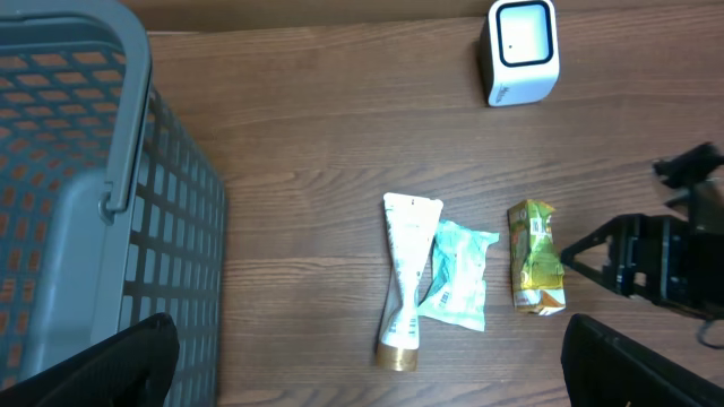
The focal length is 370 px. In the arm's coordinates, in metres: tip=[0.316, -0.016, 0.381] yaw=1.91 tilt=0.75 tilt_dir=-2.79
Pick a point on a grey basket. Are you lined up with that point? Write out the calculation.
Grey basket: pixel (114, 201)
Where the gripper would land if it went straight down: (367, 319)
Error right in the image ≈ -0.156 m
Error up in the image ≈ 0.071 m
Image right, in the arm's axes = (cos(yaw), sin(yaw)) = (cos(1.91), sin(1.91)) = (-0.333, 0.943)
Image up, in the arm's axes = (-sin(yaw), cos(yaw)) = (-0.943, -0.333)
Move = error right * image right + error up * image up = -0.156 * (-0.333, 0.943) + 0.071 * (-0.943, -0.333) = (-0.015, -0.171) m
New position = tip + move = (0.316, -0.016) + (-0.015, -0.171) = (0.301, -0.187) m
Length of the move = sqrt((-0.015)^2 + (-0.171)^2) = 0.172 m
Lined up (within 0.02 m)? 0.172 >= 0.02, so no
